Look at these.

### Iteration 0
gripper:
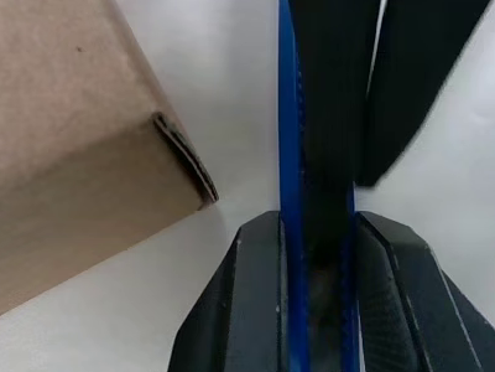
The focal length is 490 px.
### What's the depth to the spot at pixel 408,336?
around 61 millimetres

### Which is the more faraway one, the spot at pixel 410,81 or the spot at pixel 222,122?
the spot at pixel 222,122

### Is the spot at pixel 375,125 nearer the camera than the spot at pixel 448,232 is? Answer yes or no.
yes


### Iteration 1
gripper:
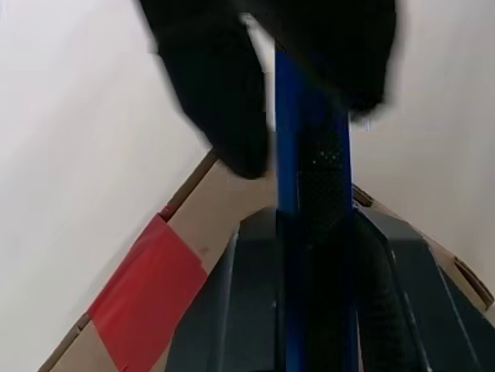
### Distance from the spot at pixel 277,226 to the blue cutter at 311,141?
around 20 millimetres

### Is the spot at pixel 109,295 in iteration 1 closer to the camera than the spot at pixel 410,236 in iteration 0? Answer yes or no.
no

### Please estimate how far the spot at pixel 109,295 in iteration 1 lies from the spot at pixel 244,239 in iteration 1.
around 131 millimetres

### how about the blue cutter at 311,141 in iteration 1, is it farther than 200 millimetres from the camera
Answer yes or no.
no

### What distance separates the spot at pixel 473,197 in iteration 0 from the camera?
around 108 millimetres

